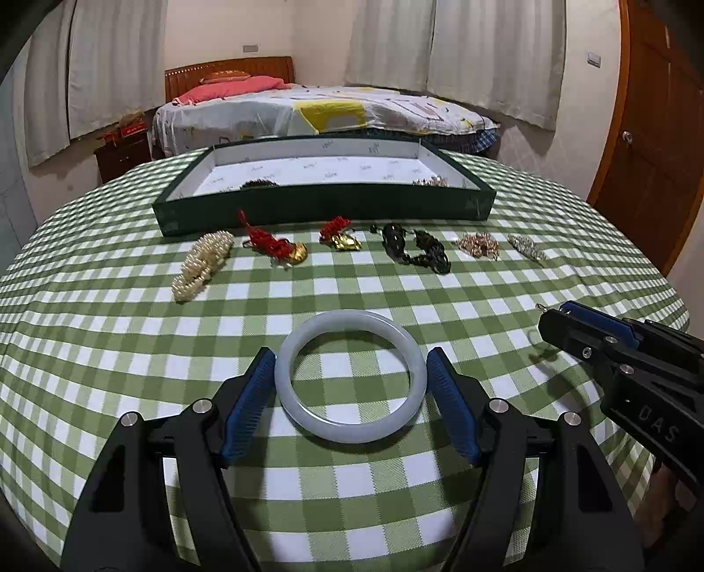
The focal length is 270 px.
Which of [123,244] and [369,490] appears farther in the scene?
[123,244]

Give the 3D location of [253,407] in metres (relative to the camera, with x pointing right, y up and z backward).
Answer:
(-0.035, -0.044, -0.084)

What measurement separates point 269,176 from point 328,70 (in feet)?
8.134

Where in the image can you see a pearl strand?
(203, 264)

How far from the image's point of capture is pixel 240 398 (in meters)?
0.078

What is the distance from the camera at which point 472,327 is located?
153 mm

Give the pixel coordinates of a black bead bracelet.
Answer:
[416, 249]

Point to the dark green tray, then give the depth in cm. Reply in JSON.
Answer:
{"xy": [326, 205], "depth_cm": 22.1}

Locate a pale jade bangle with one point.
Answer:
(352, 379)

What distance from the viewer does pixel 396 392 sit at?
0.122m

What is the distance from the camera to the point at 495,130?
1283 mm

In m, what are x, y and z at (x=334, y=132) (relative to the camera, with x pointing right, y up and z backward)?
(-0.047, 0.387, -0.615)

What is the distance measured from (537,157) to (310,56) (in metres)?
2.264

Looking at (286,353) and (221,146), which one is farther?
(221,146)

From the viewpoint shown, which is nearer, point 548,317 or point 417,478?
point 417,478

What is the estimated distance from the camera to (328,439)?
0.315 ft

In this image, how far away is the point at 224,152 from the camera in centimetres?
34.2

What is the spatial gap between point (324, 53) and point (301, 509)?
288.9 cm

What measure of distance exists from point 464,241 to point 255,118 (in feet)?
2.216

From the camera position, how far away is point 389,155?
1.291 feet

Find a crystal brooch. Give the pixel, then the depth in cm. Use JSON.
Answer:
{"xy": [526, 247], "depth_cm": 22.0}

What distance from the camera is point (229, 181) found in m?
0.301
